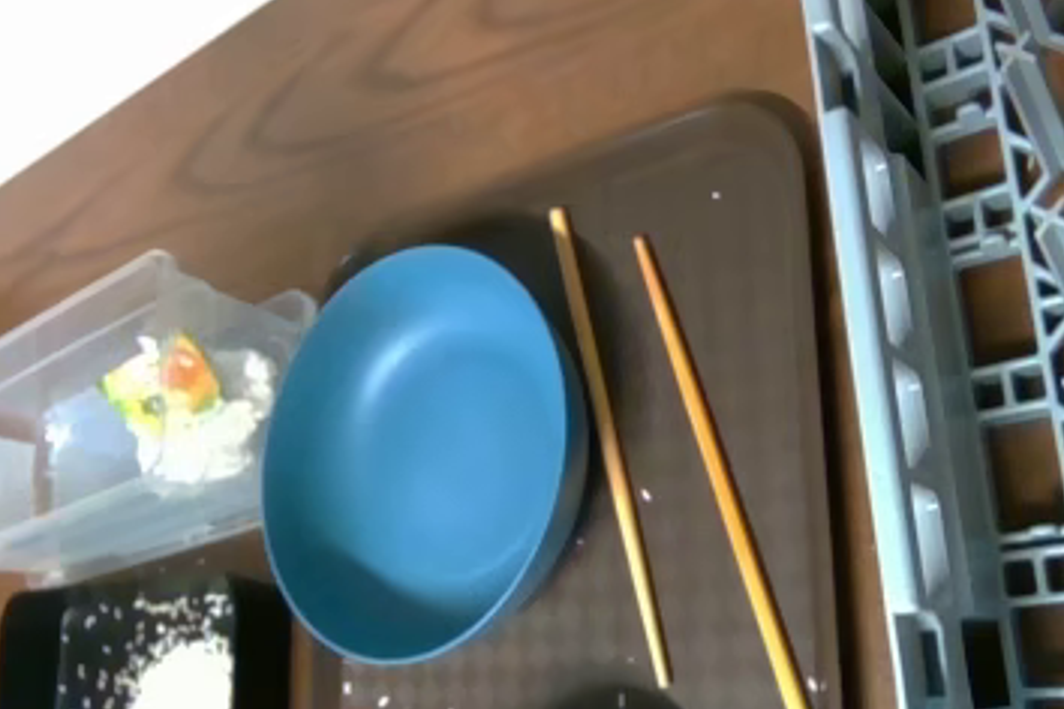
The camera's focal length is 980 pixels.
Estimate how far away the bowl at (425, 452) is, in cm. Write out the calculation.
Actual span ~ 20.0 cm
Opposite edges: (423, 247), (423, 659)
Span in pixels = 659 - 247 = 412 px
Depth = focal length * actual span / span in pixels = 980 * 20.0 / 412 = 47.6 cm
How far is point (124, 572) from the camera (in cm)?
66.6
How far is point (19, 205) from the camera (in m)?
0.854
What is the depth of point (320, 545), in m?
0.520
